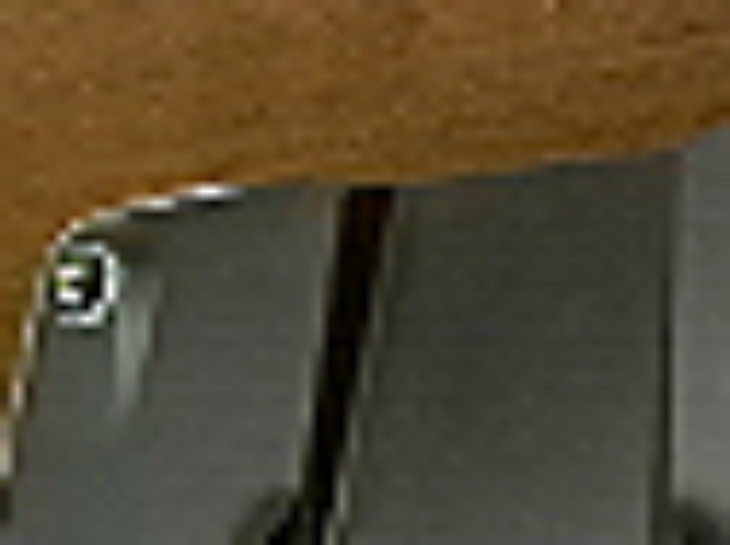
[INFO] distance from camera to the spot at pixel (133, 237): 660 mm.
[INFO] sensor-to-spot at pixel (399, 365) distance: 574 mm.
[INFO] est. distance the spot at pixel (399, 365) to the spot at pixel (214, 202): 155 mm.
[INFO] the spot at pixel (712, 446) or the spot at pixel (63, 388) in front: The spot at pixel (712, 446).
